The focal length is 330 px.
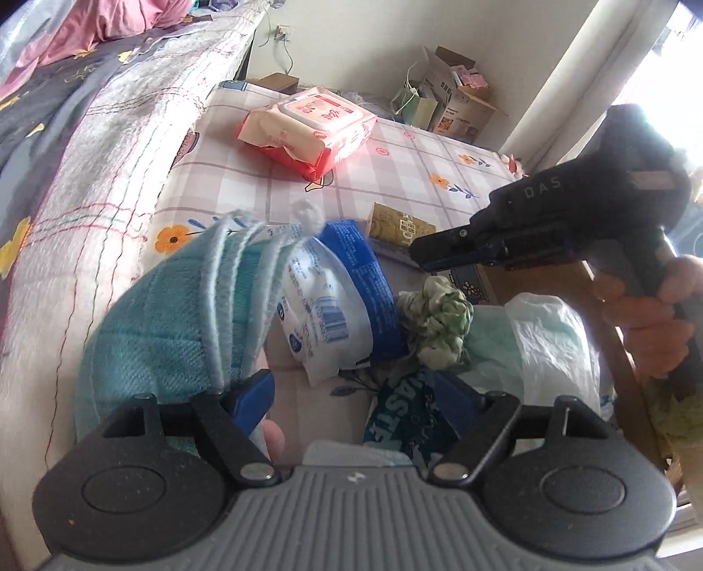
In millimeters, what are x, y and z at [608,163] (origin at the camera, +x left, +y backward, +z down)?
(-126, -116, -68)

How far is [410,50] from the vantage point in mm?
1469

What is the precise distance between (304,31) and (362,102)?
1.775 ft

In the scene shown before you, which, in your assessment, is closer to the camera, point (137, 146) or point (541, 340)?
point (541, 340)

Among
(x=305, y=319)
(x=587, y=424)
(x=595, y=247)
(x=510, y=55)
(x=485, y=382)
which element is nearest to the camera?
(x=587, y=424)

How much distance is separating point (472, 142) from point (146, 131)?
1861 mm

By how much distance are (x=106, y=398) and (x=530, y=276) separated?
1.176 feet

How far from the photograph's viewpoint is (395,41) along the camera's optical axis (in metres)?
1.416

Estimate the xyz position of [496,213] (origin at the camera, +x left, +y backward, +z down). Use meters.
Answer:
(-0.075, -0.159, -0.046)

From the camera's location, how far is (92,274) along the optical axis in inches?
6.19

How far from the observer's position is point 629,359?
0.203 metres

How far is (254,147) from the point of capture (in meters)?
0.358

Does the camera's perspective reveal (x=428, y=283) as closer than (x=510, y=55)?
Yes

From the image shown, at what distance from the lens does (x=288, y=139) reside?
0.332 meters

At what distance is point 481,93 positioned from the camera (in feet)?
4.628

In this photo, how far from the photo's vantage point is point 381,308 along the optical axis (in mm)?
238

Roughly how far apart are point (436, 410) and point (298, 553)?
185mm

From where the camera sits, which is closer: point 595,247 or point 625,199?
point 625,199

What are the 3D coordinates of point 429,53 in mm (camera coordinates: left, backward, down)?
(-422, -1449, -1407)

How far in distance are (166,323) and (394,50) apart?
78.53 inches

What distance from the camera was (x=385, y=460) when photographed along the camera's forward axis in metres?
0.161

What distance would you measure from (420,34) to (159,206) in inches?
74.28

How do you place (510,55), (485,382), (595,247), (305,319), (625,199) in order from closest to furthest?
(625,199)
(595,247)
(485,382)
(305,319)
(510,55)
